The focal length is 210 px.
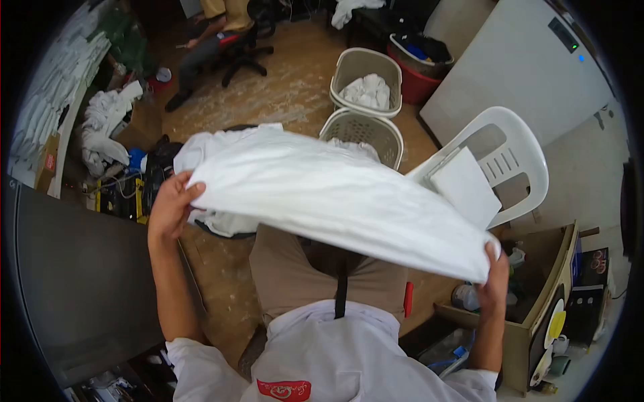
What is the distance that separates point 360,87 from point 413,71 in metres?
0.399

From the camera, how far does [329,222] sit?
0.273 metres

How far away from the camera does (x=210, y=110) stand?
113.2 cm

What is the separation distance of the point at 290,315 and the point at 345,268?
0.539m

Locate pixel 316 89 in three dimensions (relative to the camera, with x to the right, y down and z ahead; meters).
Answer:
(-0.041, -0.808, 1.223)

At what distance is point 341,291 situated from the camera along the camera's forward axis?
48.9 centimetres

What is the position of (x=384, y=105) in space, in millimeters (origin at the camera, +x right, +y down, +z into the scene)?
(304, -509, 891)

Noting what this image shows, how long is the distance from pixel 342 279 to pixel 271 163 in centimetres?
35.1

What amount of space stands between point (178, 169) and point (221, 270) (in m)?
0.606

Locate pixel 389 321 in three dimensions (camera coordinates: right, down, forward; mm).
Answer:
(175, 294, 459)

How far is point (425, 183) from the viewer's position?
604mm

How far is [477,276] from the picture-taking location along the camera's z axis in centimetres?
25.3

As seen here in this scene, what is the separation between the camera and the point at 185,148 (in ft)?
2.015

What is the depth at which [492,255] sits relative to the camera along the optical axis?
0.852ft

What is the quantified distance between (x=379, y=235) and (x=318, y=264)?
685mm

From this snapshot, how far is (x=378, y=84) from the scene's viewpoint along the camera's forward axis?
0.921 metres

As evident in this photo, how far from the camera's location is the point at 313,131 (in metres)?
1.140

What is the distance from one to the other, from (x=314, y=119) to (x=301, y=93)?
0.814 feet
